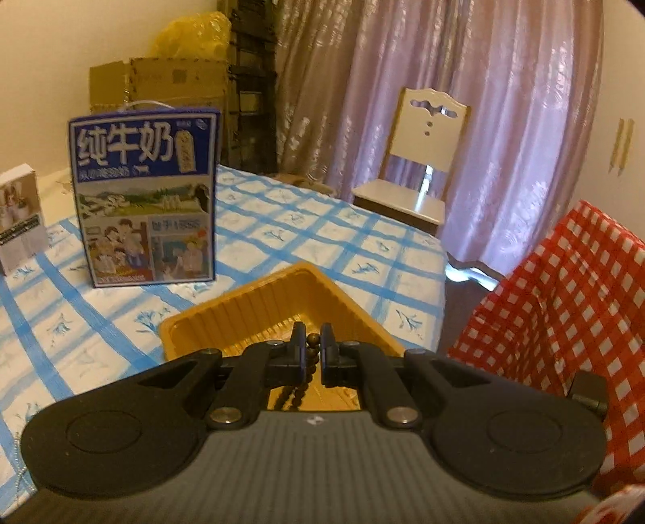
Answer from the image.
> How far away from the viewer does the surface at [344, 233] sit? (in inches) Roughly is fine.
28 in.
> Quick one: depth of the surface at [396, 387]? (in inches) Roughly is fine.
3 in.
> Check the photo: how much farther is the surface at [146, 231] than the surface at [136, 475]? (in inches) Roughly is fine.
14 in.
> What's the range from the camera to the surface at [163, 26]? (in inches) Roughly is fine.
36 in.
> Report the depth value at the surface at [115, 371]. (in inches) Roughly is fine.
11 in.
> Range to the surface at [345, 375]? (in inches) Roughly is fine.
4 in.
